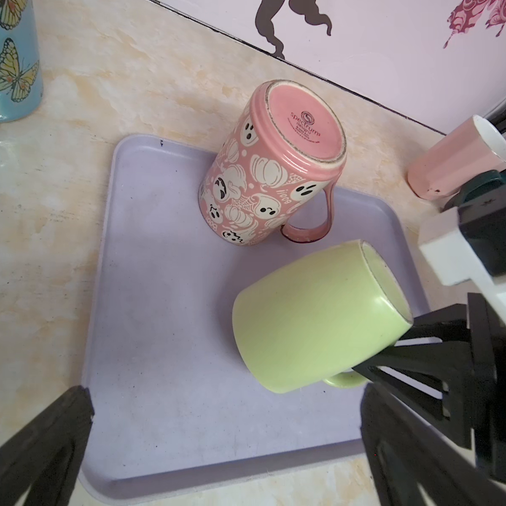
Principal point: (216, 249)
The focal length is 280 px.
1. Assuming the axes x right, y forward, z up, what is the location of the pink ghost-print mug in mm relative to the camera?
(40, 189, 54)
